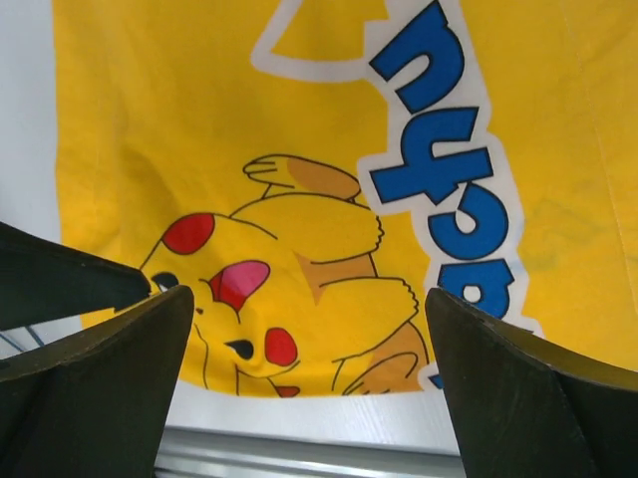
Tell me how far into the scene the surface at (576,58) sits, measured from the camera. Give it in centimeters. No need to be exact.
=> Somewhere near 18 cm.
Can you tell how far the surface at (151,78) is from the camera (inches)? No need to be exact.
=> Roughly 11 in.
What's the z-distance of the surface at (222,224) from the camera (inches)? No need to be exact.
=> Looks like 11 in.
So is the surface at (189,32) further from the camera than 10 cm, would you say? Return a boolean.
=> True
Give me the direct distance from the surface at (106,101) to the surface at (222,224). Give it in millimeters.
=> Roughly 129 mm.
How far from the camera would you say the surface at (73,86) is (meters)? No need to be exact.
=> The camera is 0.30 m from the surface at (73,86).
